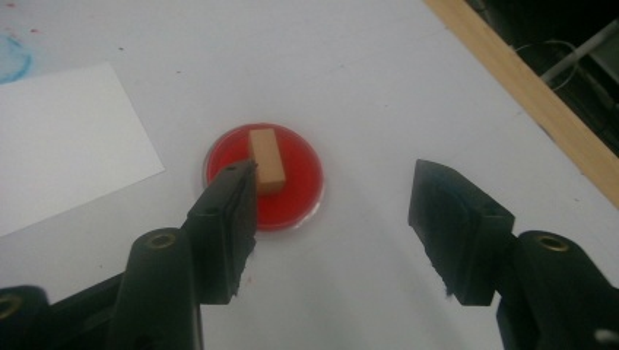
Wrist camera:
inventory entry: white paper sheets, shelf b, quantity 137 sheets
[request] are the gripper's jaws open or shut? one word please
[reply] open
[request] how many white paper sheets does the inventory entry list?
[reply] the entry lists 137 sheets.
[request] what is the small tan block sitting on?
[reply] it's sitting on a round red dish.
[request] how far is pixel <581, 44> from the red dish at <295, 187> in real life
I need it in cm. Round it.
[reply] 158 cm
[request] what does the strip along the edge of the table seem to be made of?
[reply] it seems to be made of wood.
